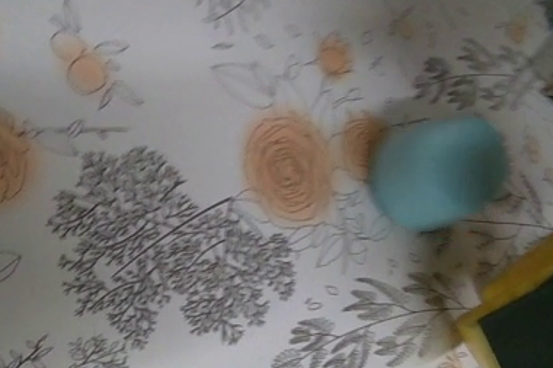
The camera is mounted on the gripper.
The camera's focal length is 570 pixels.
Q: the teal-blue charging case located at [438, 169], width
A: Maybe 5.2 cm.
Q: How far into the scene is the teal-blue charging case located at [438, 169], counting from the camera?
A: Roughly 20.5 cm from the viewpoint.
